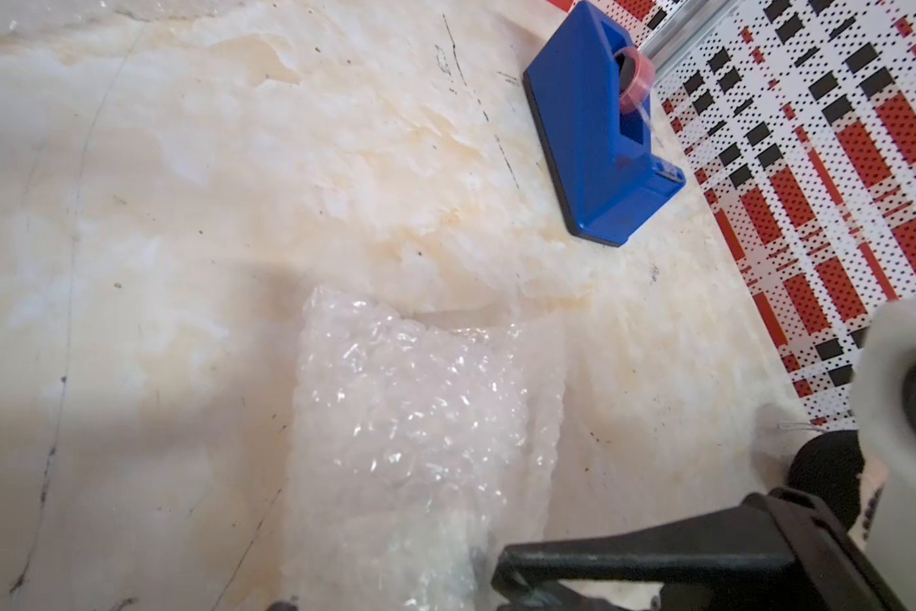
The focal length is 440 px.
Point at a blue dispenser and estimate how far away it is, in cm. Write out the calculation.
Pixel: (612, 183)
Edges: (558, 28), (636, 229)
Size in pixels = √((636 - 558)² + (229 - 28)²) = 216 px
True size ≈ 15.6 cm
Depth = focal length · true size / size in pixels = 440 · 15.6 / 216 = 31.8 cm
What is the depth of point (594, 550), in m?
0.13
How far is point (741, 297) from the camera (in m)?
0.49
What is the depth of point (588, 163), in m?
0.32
